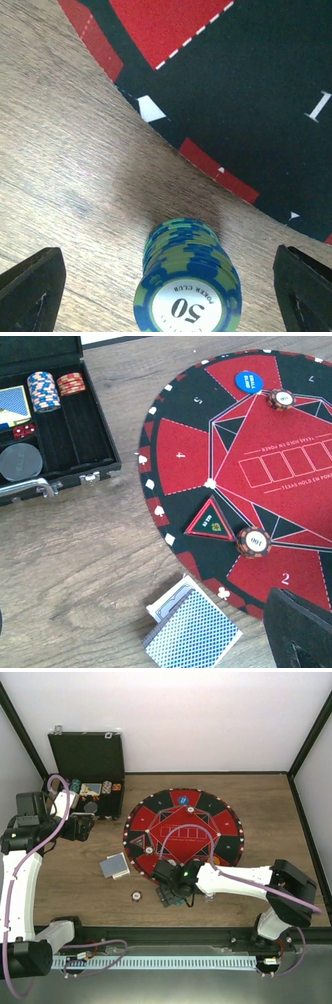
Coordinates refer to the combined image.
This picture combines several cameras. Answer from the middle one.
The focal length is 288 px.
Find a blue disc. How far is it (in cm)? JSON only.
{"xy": [249, 381], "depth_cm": 49.5}
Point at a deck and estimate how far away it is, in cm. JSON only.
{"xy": [192, 636], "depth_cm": 30.2}
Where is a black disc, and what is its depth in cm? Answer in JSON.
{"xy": [19, 462], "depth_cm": 40.0}
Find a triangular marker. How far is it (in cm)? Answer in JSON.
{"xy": [212, 521], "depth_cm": 39.0}
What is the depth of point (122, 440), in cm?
44.2
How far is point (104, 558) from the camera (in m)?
0.370
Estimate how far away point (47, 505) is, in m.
0.395
